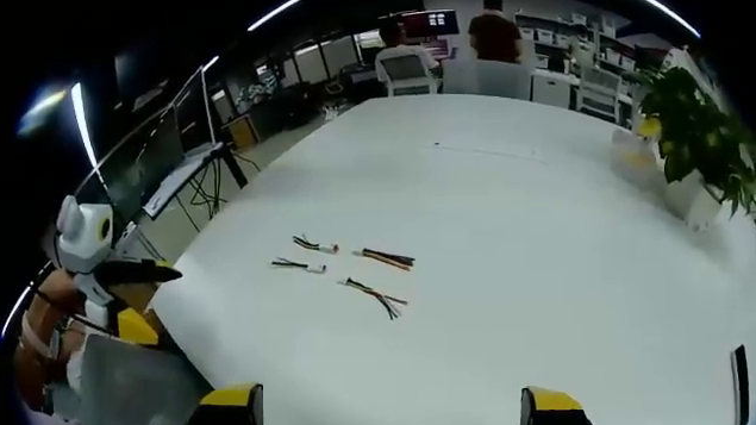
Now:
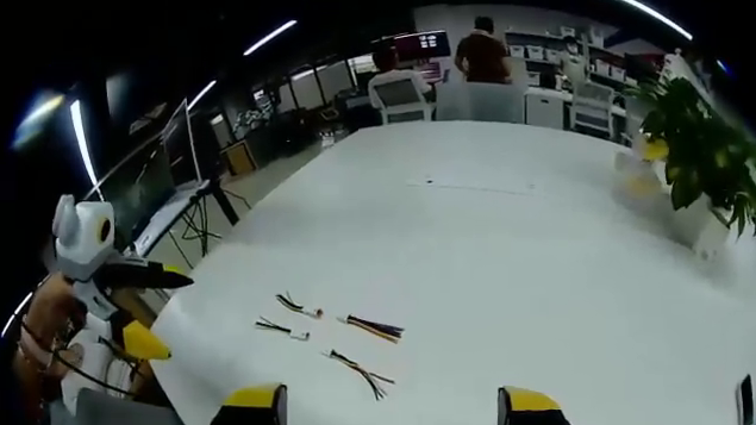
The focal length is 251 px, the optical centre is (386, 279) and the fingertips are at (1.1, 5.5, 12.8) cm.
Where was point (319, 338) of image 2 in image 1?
[335, 270]
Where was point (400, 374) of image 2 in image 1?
[413, 297]
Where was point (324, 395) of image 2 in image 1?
[340, 319]
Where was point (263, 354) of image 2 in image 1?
[280, 288]
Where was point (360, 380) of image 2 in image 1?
[374, 302]
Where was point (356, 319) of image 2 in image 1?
[371, 251]
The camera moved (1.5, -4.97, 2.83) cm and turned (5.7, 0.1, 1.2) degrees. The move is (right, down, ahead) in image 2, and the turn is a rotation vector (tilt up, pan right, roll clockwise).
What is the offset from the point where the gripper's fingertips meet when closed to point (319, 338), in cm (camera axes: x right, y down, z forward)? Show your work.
Match in image 1: (335, 270)
Lens distortion: too large to triangulate
Depth by eye ≈ 28.6 cm
Right of the camera ≈ -7.9 cm
Down from the camera ≈ 7.1 cm
Offset = (right, down, depth) − fingertips = (-7.9, 7.1, 28.6) − (1.1, 5.5, 12.8) = (-9.0, 1.6, 15.8) cm
If I closed now, would that point be between the fingertips? no
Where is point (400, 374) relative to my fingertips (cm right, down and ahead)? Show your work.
Match in image 1: (413, 297)
Lens distortion: too large to triangulate
Depth by eye ≈ 23.6 cm
Right of the camera ≈ 1.4 cm
Down from the camera ≈ 9.5 cm
Offset = (right, down, depth) − fingertips = (1.4, 9.5, 23.6) − (1.1, 5.5, 12.8) = (0.3, 4.0, 10.8) cm
If I closed now, would that point be between the fingertips? no
